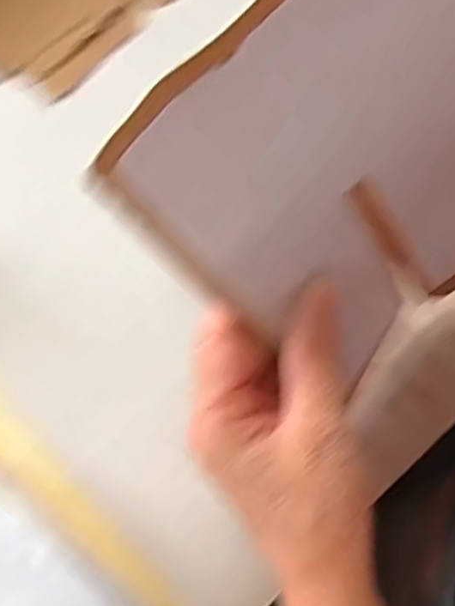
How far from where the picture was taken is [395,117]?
0.28 m

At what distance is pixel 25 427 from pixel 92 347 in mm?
53

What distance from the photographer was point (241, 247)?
0.27m

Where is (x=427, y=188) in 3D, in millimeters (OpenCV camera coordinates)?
(92, -52, 303)

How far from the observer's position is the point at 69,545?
1.124ft

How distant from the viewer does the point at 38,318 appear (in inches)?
15.22

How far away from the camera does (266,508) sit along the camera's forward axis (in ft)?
0.88

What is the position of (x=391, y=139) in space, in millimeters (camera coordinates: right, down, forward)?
(68, -67, 280)

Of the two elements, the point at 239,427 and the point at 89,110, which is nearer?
the point at 239,427

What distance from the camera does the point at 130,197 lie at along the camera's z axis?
225 mm

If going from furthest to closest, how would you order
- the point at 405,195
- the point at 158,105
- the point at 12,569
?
the point at 12,569 > the point at 405,195 > the point at 158,105

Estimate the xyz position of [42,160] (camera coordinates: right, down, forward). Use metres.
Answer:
(-0.098, -0.076, 0.406)

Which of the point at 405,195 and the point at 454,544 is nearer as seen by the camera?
the point at 405,195

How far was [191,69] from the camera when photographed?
21.2cm

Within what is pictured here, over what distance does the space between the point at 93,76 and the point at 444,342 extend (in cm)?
24.4

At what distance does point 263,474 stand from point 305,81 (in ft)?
0.48

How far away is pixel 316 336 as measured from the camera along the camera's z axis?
0.28 m

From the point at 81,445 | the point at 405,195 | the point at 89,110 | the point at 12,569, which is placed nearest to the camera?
the point at 405,195

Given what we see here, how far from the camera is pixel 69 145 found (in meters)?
0.41

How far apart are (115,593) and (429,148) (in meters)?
0.26

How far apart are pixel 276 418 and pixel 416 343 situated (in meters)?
0.11

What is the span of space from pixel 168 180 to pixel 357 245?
10.1 centimetres

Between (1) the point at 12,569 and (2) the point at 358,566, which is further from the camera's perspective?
(1) the point at 12,569
